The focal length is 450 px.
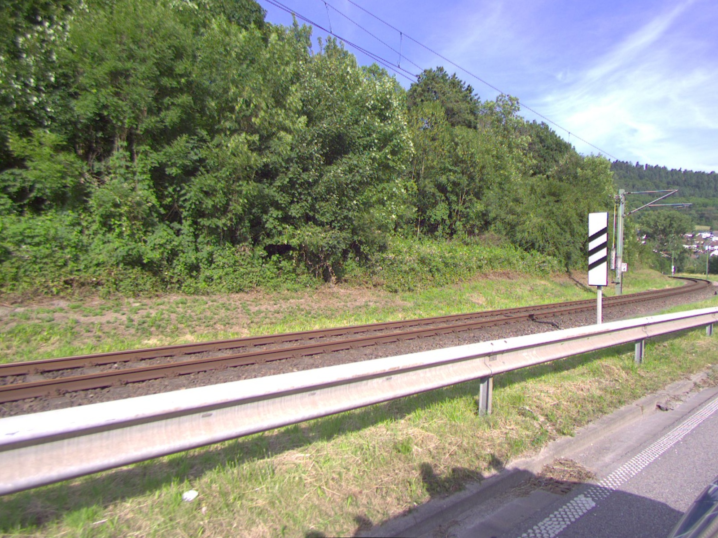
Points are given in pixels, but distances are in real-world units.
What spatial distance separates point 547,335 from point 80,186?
48.9ft

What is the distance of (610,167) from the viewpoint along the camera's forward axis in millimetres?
50497

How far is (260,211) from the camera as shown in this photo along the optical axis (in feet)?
61.6

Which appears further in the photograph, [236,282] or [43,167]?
[236,282]

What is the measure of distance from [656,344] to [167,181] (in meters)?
16.2

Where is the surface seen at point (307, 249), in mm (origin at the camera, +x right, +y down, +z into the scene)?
(-2083, -766, 18174)

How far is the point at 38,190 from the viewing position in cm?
1711

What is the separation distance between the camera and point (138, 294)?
14191 millimetres

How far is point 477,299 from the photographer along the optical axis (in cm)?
2342

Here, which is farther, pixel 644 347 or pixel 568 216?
pixel 568 216

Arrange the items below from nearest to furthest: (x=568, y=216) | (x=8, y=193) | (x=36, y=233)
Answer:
1. (x=36, y=233)
2. (x=8, y=193)
3. (x=568, y=216)

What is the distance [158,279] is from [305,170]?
8.90 m

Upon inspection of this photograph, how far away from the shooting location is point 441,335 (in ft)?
31.5

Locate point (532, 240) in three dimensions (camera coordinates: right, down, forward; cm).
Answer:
(1662, -260, 4227)

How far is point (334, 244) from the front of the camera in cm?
1786

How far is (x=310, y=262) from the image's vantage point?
2005 cm

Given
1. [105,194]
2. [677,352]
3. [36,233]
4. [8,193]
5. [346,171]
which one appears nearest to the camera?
[677,352]

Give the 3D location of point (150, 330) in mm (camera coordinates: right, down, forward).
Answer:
(-5399, 1521, 11632)

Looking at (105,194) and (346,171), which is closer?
(105,194)

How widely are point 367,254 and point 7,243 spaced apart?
47.4 feet

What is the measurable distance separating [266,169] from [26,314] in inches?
472

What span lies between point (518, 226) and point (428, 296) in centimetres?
2507

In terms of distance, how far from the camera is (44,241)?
12.9 metres
